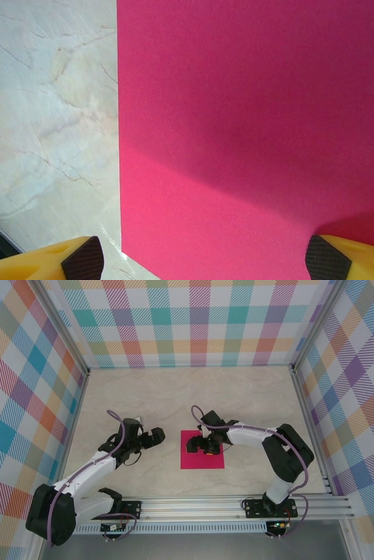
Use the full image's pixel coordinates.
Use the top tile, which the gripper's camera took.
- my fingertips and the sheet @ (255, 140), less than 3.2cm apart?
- no
